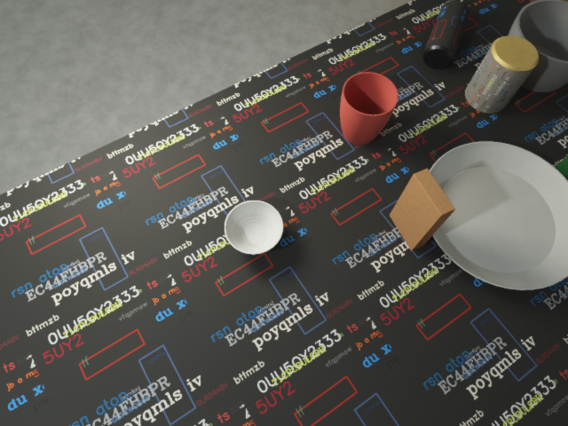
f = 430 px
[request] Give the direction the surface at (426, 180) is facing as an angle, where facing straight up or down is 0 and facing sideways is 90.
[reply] around 0 deg
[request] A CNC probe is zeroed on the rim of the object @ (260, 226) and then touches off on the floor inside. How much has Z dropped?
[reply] around 3.2cm
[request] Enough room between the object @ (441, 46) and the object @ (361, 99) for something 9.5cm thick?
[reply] yes
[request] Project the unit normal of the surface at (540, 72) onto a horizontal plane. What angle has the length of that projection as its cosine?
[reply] around 8 deg
